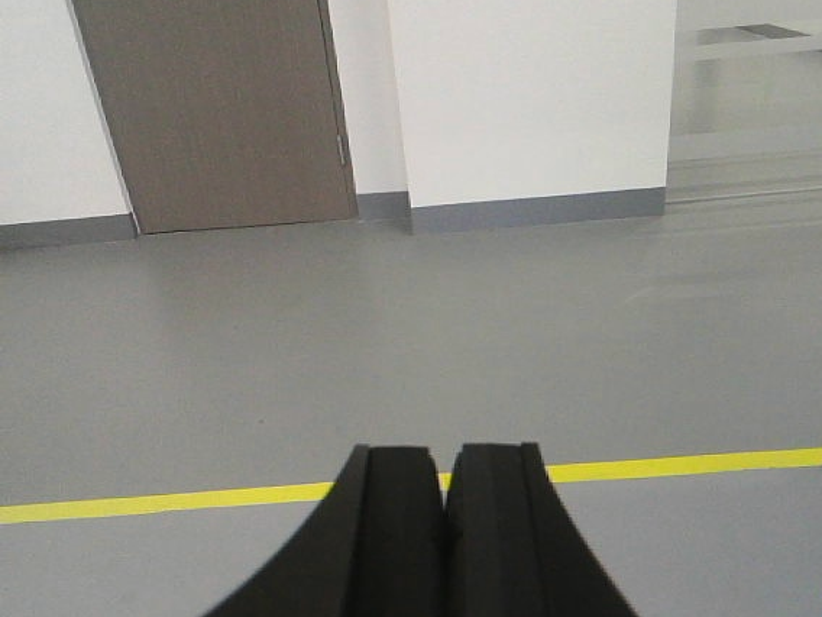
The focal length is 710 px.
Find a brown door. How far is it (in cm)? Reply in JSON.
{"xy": [219, 112], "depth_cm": 269.9}
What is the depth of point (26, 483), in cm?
152.1
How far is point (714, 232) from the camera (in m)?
2.449
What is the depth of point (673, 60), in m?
2.459
